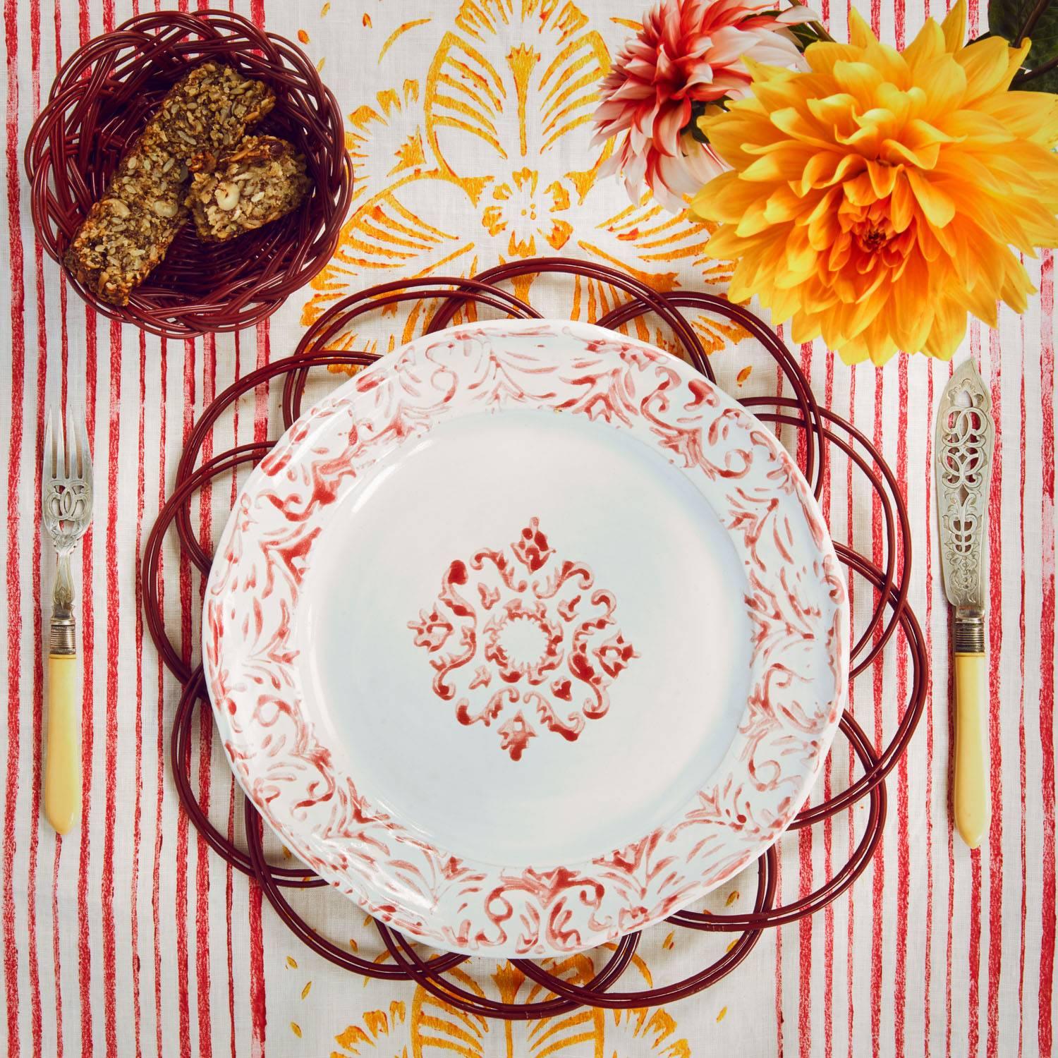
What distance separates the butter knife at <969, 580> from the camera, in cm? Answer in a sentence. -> I'd estimate 56.5 centimeters.
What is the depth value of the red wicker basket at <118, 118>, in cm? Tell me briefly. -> About 53.4 centimeters from the camera.
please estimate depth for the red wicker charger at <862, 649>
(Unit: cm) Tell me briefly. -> Depth: 57.1 centimeters.
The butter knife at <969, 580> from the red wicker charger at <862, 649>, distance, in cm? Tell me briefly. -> Just about 5.6 centimeters.
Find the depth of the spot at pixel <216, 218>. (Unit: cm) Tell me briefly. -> About 50.9 centimeters.
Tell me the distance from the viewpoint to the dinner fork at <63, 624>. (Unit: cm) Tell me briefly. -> About 55.9 centimeters.
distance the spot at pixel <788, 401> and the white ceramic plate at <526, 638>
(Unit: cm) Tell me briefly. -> Estimated: 15.3 centimeters.
